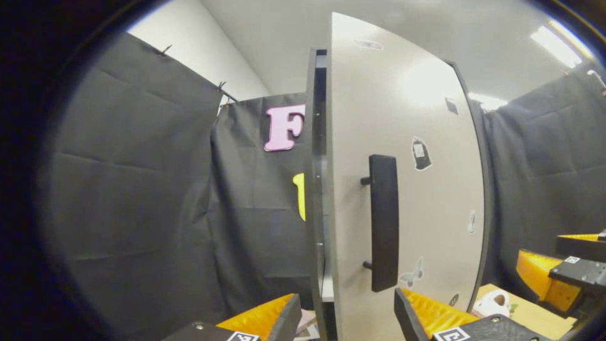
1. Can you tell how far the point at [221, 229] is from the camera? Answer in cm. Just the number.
100.0
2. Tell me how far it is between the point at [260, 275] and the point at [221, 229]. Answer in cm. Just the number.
35.5
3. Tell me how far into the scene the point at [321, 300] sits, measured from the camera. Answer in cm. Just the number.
32.5
